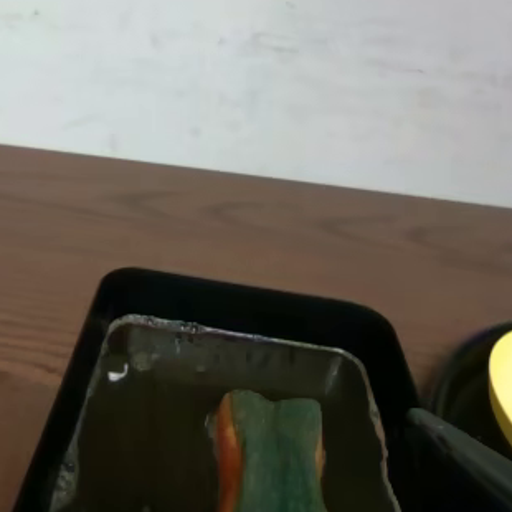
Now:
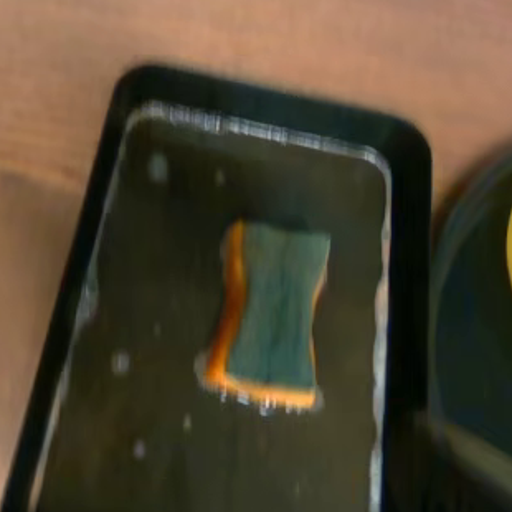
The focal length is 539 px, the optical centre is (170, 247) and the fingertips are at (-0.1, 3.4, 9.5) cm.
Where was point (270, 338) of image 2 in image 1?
[278, 503]
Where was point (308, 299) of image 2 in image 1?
[310, 461]
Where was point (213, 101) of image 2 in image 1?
[189, 313]
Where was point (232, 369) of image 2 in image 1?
out of view
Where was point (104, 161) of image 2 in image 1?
[86, 353]
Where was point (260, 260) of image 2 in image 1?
[252, 421]
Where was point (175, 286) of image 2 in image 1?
[163, 469]
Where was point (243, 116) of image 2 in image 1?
[216, 326]
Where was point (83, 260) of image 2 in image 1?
[62, 438]
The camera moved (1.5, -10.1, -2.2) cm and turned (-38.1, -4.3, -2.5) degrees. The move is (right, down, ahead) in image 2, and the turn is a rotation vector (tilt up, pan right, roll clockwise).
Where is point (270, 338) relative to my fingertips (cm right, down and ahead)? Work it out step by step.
Match in image 1: (278, 503)
Lens distortion: small
Without the rotation = (278, 503) rotated by (38.1, 4.3, 2.5) degrees = (309, 132)
Disparity in y = 132 - 338 = -206 px
Pixels from centre = 132 - 247 = -115 px
Depth = (focal length * move down - pixels from centre * move ahead) / disparity = (539 * (-10.1) - (-115) * (-2.2)) / (-206) = (-5443.9 - 253) / (-206) = -5696.9 / (-206) = 27.7 cm
Right of the camera = (x - centre x) * depth / focal length = (270 - 170) * 27.7 / 539 = 5.1 cm
Down from the camera = (y - centre y) * depth / focal length = (338 - 247) * 27.7 / 539 = 4.7 cm
From the fingertips = (right, down, depth) - fingertips = (5.1, 4.7, 27.7) - (-0.1, 3.4, 9.5) = (5.2, 1.3, 18.2) cm
Between the fingers? no
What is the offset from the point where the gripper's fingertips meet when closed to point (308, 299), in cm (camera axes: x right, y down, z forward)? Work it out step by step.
Match in image 1: (310, 461)
Lens distortion: small
Without the rotation = (310, 461) rotated by (38.1, 4.3, 2.5) degrees = (348, 95)
Disparity in y = 95 - 299 = -204 px
Pixels from centre = 95 - 247 = -152 px
Depth = (focal length * move down - pixels from centre * move ahead) / disparity = (539 * (-10.1) - (-152) * (-2.2)) / (-204) = (-5443.9 - 334.4) / (-204) = -5778.3 / (-204) = 28.3 cm
Right of the camera = (x - centre x) * depth / focal length = (308 - 170) * 28.3 / 539 = 7.2 cm
Down from the camera = (y - centre y) * depth / focal length = (299 - 247) * 28.3 / 539 = 2.7 cm
From the fingertips = (right, down, depth) - fingertips = (7.2, 2.7, 28.3) - (-0.1, 3.4, 9.5) = (7.3, -0.7, 18.8) cm
Between the fingers? no
